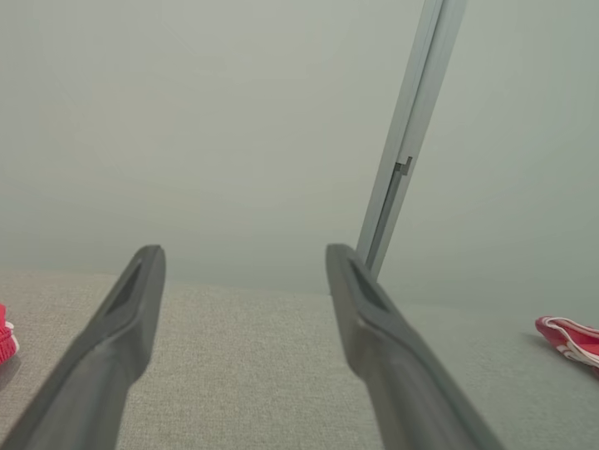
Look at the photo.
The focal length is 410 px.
Tell me: the spot at (x=502, y=99) or the spot at (x=193, y=328), which is nearer the camera? spot at (x=193, y=328)
How far from the camera would you say the spot at (x=156, y=135) is (centimetres)? A rough figure will do. Just the number. 65
Depth of the spot at (x=203, y=309) from the viewer (centimetres)? A rough figure will do. Just the number. 41
The spot at (x=364, y=36) — depth (centimetres)? A rough figure will do. Just the number. 66
In this photo, does the spot at (x=300, y=213) lie less than 40 centimeters from the point the shot was taken from? No
